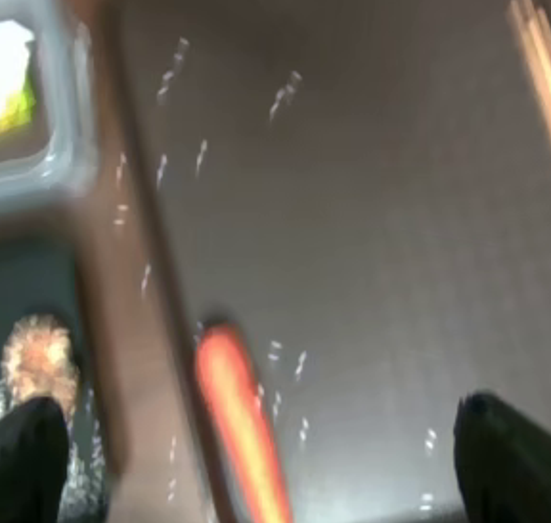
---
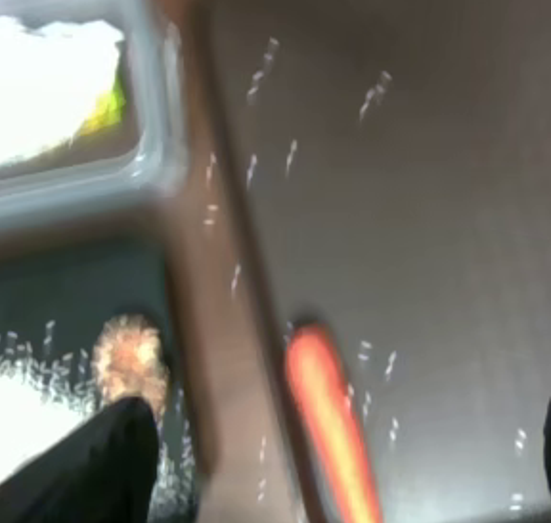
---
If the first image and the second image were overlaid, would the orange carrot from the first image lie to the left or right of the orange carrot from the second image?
left
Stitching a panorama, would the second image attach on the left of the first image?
yes
